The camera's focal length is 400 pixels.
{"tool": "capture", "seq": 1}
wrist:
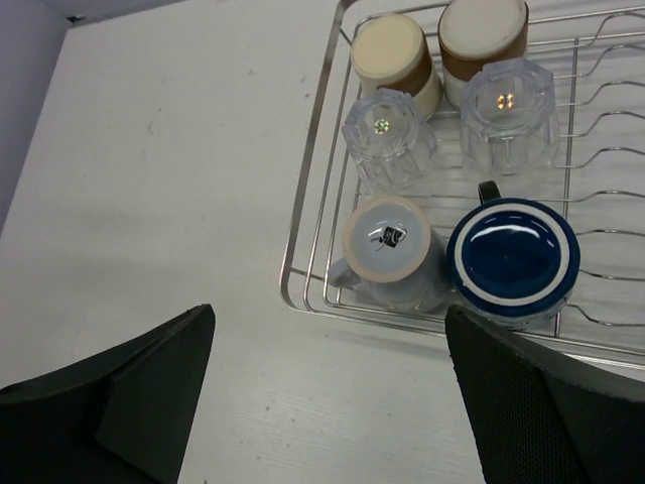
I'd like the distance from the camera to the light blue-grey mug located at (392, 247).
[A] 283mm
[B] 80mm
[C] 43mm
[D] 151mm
A
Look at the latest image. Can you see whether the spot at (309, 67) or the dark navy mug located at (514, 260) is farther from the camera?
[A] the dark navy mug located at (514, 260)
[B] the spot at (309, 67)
B
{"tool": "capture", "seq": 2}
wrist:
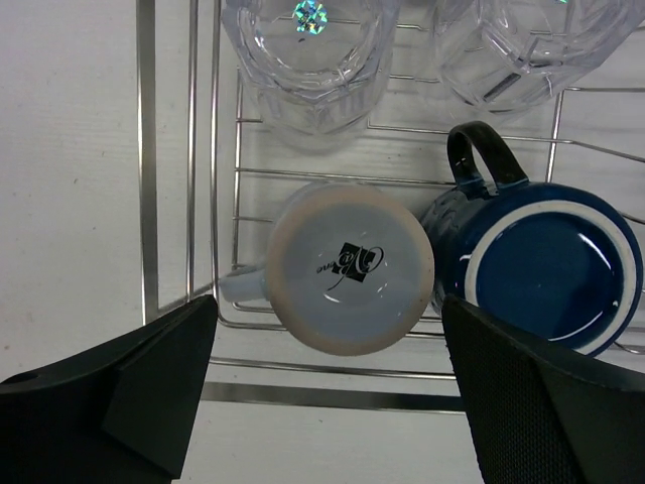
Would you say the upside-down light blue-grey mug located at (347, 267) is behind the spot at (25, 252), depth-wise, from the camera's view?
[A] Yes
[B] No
B
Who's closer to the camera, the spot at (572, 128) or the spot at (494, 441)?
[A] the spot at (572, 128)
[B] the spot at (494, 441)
B
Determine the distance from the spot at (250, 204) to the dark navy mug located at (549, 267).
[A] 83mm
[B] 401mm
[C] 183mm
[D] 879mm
C
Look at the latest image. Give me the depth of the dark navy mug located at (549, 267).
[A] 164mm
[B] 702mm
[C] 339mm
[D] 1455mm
A
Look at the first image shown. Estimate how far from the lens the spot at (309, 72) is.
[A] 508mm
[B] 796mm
A
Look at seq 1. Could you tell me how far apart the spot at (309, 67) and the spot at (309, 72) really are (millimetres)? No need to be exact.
8mm.
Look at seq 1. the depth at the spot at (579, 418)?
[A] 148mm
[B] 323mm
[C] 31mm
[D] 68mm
D
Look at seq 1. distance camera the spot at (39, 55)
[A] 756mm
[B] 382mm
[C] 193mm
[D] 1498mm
A
